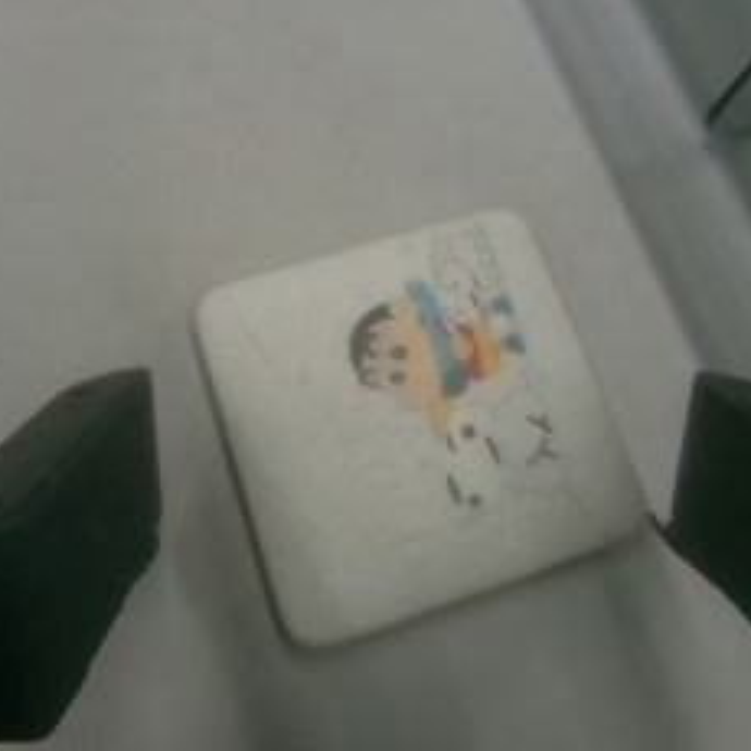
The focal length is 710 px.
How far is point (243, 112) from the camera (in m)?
0.130
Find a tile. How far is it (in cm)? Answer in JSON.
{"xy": [416, 419], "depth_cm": 11.1}
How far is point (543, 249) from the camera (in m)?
0.126
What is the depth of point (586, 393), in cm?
11.3
